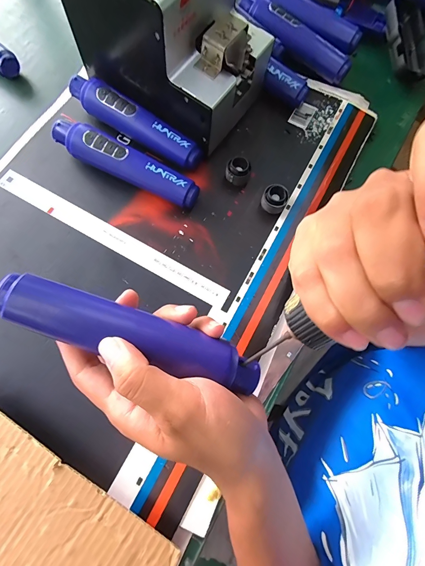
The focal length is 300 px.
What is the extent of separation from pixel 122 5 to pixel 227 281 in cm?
26.5

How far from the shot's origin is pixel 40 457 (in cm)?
25.1

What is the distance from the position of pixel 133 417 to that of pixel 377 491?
9.12 inches

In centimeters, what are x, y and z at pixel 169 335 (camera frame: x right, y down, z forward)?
(-2.9, 3.6, 20.3)

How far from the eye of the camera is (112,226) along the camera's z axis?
1.112 feet

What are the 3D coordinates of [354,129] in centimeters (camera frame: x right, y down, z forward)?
(18.6, -20.2, 39.3)

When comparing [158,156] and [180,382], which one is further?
[158,156]

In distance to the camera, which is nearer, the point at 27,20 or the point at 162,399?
the point at 162,399

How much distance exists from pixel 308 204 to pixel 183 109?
0.602ft

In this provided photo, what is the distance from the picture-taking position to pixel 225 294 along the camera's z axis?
328 millimetres

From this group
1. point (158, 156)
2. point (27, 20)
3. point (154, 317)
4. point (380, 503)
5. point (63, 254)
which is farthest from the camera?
point (27, 20)

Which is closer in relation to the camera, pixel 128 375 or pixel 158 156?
pixel 128 375

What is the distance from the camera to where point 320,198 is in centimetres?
35.9

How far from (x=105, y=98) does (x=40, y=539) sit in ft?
1.41

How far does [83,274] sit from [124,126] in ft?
0.59

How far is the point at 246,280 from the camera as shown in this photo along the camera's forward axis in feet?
1.09

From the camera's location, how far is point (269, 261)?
0.34 meters

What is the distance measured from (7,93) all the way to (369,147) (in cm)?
47.7

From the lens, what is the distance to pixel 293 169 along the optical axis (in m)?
0.38

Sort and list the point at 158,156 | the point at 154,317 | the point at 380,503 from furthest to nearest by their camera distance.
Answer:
the point at 158,156 > the point at 380,503 > the point at 154,317

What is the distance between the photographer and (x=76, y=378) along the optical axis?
0.19 m

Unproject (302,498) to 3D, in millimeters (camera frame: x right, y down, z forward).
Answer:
(95, 228, 317)

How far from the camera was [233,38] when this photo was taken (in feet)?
0.96
